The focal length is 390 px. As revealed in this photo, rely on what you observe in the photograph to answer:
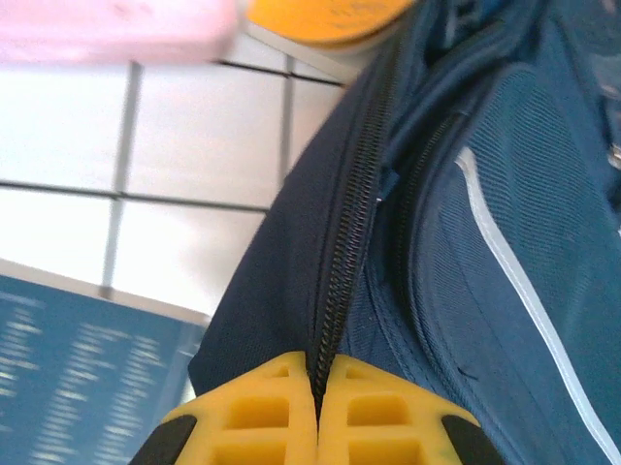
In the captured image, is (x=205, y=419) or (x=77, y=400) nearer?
(x=205, y=419)

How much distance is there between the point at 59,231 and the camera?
218mm

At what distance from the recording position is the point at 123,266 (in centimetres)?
22.3

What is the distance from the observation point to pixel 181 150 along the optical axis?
0.243 m

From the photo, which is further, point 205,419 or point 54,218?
point 54,218

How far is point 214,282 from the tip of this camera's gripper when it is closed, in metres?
0.153

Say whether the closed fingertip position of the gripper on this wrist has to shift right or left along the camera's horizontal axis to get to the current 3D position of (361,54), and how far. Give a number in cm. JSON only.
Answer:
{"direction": "right", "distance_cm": 3.6}

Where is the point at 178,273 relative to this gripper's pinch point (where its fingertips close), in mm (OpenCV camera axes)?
(-80, -11, 137)

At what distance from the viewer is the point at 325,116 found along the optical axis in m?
0.272

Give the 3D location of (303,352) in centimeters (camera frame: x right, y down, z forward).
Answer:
(-0.1, 2.7, 8.9)

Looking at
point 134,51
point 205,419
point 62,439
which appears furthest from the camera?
point 134,51

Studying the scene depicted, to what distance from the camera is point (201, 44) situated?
0.240 m

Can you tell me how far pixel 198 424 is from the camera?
61 mm

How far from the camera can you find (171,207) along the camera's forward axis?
0.773 feet

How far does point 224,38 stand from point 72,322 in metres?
0.194

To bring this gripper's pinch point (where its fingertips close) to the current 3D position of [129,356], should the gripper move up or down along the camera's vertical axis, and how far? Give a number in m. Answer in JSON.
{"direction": "down", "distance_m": 0.032}

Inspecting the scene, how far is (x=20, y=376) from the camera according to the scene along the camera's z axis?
19.3 cm

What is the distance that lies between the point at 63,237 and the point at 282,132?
0.149 meters

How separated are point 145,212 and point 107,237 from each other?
2.6cm

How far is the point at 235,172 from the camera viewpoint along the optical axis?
9.81 inches

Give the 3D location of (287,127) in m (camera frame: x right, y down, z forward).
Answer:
(-0.014, -0.074, 0.264)

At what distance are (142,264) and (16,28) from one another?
143 mm

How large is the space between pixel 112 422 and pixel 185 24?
0.754 ft

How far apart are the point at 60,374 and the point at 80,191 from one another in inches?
4.02

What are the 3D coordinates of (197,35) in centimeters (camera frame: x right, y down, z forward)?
(-6.8, -12.3, 23.4)

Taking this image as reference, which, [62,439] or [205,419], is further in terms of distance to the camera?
[62,439]

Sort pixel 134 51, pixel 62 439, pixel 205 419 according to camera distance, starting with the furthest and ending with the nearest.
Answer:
1. pixel 134 51
2. pixel 62 439
3. pixel 205 419
